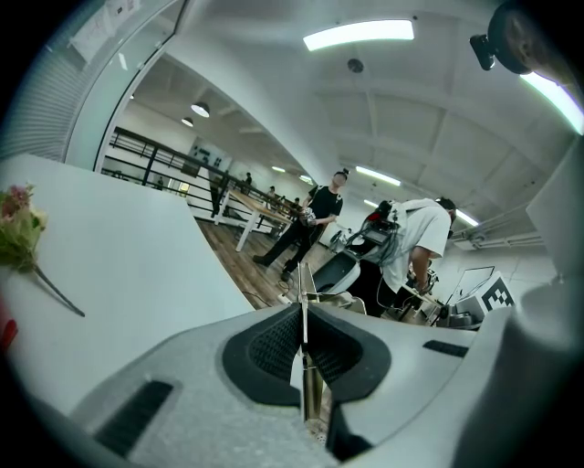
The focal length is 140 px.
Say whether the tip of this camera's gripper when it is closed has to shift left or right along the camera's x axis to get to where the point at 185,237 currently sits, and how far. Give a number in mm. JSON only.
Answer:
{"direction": "left", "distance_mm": 351}

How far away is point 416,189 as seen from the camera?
10.015ft

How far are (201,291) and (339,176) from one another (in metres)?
1.86

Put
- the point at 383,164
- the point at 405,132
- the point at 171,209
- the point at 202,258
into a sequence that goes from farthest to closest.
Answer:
the point at 383,164, the point at 405,132, the point at 171,209, the point at 202,258

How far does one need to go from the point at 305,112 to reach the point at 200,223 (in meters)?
3.17

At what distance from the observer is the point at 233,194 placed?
2.12m

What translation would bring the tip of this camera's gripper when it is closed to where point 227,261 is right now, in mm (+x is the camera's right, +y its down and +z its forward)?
(-839, 294, 1453)

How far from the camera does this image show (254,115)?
1889 mm

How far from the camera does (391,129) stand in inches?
88.13

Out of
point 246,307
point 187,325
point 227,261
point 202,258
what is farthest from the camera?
point 227,261

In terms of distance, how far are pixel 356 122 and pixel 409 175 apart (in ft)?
6.79

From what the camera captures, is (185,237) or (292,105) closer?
(185,237)

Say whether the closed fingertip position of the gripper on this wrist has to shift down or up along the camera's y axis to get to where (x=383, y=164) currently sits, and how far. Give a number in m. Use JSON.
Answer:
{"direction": "up", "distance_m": 2.035}

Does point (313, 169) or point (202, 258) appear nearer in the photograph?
point (202, 258)

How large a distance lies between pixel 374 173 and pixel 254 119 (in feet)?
9.11

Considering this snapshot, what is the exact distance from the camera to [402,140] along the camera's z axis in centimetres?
228.7

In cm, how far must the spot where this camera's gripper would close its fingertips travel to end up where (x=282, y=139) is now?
318.2

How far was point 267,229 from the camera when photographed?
3.50 meters

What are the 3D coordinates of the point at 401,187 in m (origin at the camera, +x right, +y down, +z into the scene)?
(3.182, -1.370, 3.436)

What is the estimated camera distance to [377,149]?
3.01m

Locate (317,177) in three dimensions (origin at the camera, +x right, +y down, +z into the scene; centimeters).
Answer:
(64.6, -169.6, 400.5)

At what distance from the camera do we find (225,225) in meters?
2.52

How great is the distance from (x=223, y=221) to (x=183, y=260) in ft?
8.04

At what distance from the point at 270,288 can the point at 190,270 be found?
4.646ft

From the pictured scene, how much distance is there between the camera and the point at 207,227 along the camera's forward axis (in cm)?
205.1

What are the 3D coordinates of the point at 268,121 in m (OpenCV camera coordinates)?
(-0.506, -2.094, 2.129)

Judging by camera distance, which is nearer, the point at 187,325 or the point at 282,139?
the point at 187,325
